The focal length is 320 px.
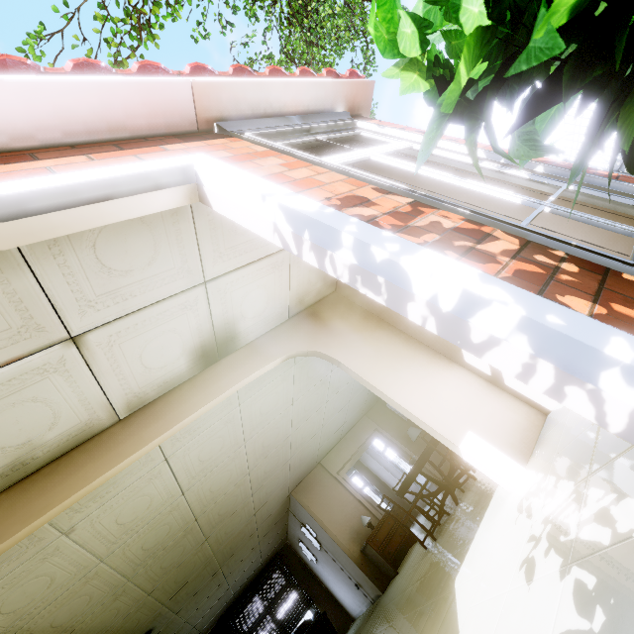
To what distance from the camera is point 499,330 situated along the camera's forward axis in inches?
32.8

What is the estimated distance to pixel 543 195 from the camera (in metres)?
2.39

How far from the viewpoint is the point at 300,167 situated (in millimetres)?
1687

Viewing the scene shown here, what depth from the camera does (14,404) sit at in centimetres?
205

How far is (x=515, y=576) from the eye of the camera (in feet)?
5.50

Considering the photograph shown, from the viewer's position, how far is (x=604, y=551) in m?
1.16

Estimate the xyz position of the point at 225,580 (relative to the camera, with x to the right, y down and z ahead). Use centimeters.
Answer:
(-216, 621, 749)

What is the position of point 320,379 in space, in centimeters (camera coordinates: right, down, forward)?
(6, 115, 578)

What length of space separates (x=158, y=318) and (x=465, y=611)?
2.93 meters

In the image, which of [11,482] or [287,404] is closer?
[11,482]

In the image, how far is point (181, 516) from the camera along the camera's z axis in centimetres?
446

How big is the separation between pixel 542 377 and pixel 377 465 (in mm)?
12503

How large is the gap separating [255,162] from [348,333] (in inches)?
97.2

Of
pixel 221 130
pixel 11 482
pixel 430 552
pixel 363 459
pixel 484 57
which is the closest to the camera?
pixel 484 57

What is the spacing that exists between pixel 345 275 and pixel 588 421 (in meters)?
2.06

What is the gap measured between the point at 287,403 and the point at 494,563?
358cm

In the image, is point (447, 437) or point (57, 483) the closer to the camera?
point (57, 483)

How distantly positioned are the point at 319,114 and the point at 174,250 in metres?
1.67

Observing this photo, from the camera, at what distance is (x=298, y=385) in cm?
521

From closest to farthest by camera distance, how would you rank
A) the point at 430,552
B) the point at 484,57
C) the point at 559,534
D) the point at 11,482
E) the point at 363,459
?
the point at 484,57, the point at 559,534, the point at 11,482, the point at 430,552, the point at 363,459

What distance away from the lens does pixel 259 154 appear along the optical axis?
72.1 inches

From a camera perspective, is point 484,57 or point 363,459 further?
point 363,459

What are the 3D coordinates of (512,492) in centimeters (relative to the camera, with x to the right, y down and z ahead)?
(162, 145, 262)
